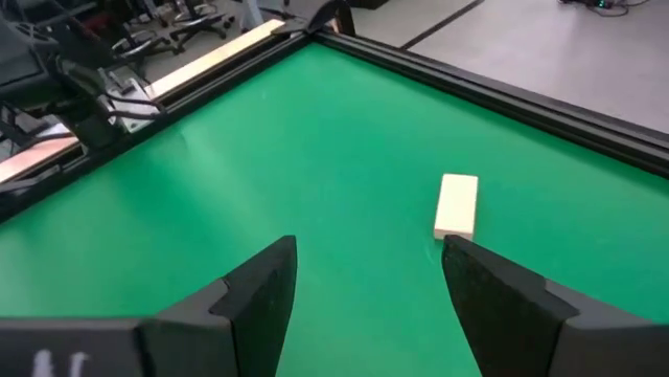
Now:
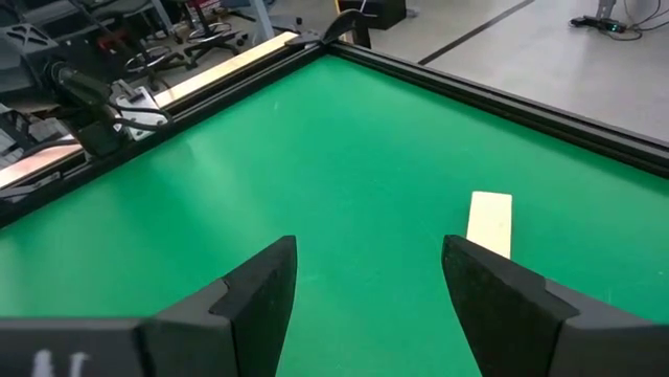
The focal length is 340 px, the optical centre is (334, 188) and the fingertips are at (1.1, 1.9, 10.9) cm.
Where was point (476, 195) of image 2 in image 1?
[446, 179]
